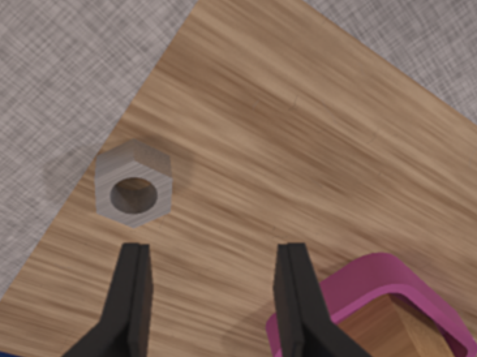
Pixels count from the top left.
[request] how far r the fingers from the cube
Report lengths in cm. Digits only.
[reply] 24.8
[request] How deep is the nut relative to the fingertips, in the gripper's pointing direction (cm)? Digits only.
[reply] 12.0
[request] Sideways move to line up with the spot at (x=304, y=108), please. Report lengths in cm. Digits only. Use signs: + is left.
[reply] -5.0
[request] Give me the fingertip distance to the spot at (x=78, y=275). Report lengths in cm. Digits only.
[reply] 20.7
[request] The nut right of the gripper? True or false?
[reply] False
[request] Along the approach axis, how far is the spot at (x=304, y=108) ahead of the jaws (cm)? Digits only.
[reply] 14.1
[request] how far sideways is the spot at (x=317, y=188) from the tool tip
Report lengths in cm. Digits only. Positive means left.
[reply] -6.5
